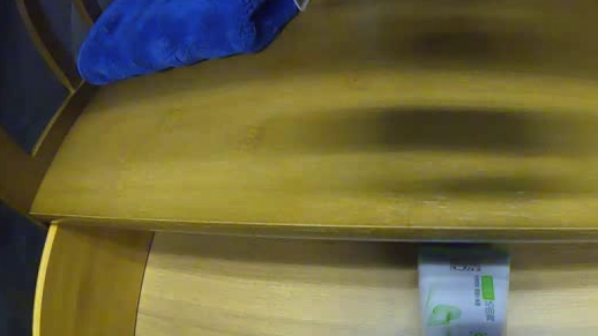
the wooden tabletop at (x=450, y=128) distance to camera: 15.6 cm
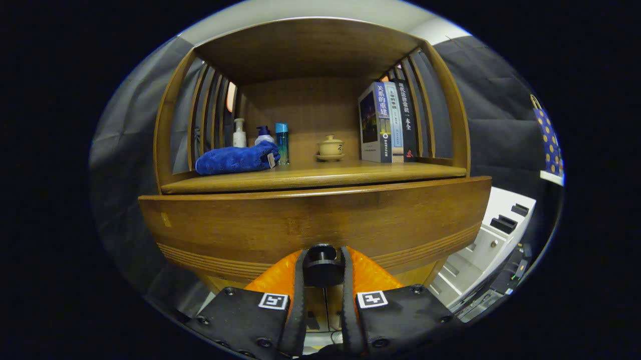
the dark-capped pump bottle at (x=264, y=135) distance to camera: 49.4 cm
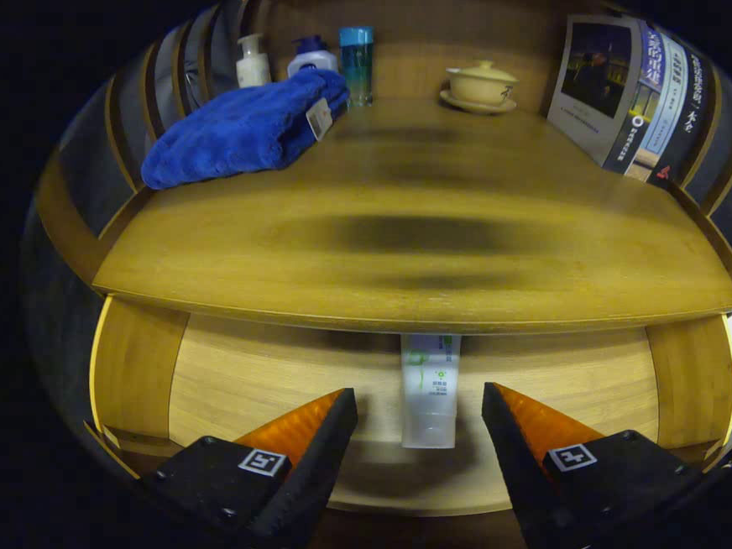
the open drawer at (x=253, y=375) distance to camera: 21.6 cm
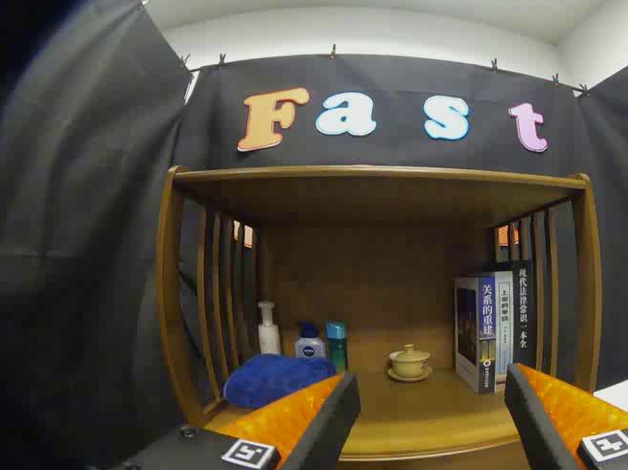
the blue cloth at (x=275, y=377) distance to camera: 51.6 cm
